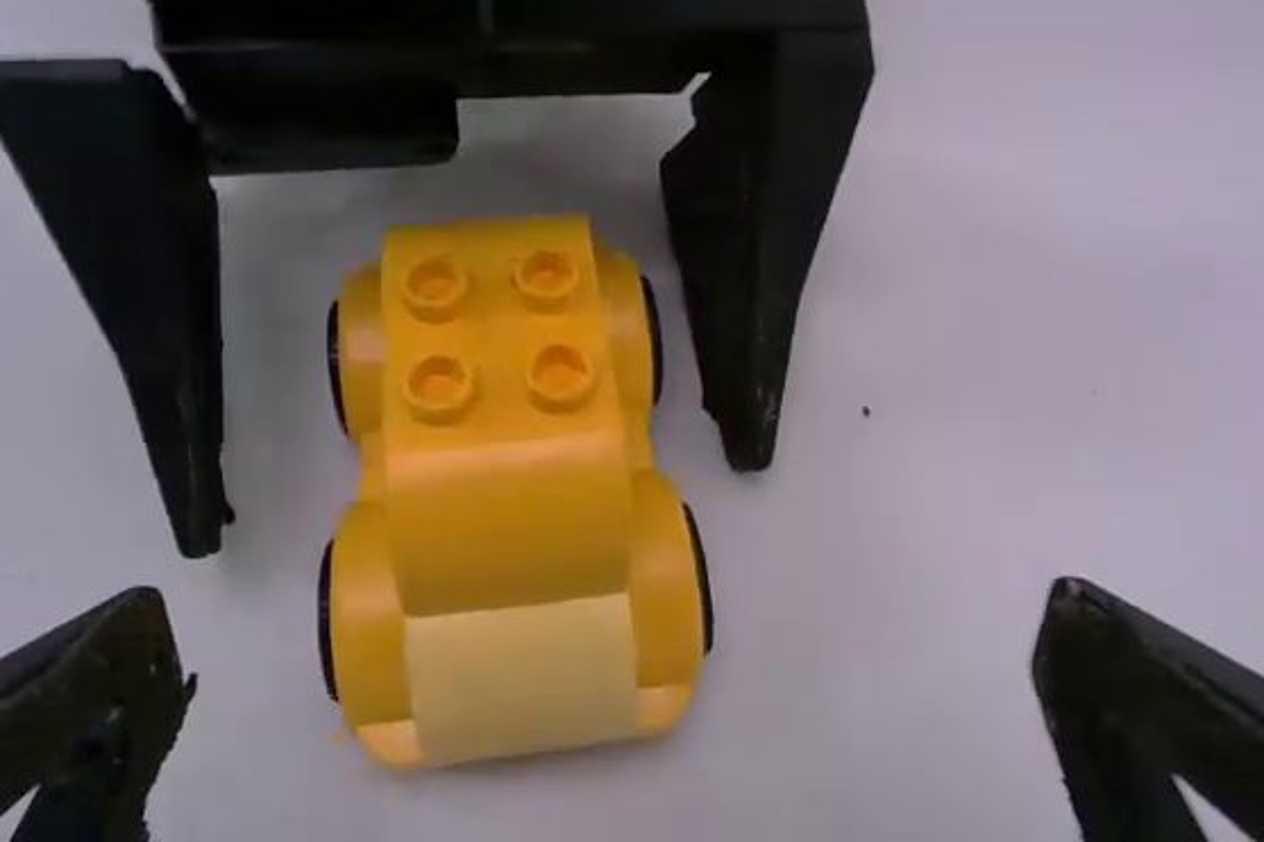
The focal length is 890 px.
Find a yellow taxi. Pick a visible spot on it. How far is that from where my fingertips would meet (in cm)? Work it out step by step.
Where the fingertips would meet: pixel (608, 634), depth ≈ 9.5 cm
Yellow taxi: pixel (504, 504), depth ≈ 11.7 cm
Ahead = object depth − fingertip depth = 11.7 − 9.5 = 2.2 cm
Right of the fingertips ≈ -1.3 cm
Down from the fingertips ≈ -0.9 cm
Straight-line distance = √(ahead² + right² + down²) = √(2.2² + (-1.3)² + (-0.9)²) = 2.7 cm
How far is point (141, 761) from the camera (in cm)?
8.9
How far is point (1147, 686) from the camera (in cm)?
7.6
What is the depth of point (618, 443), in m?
0.12
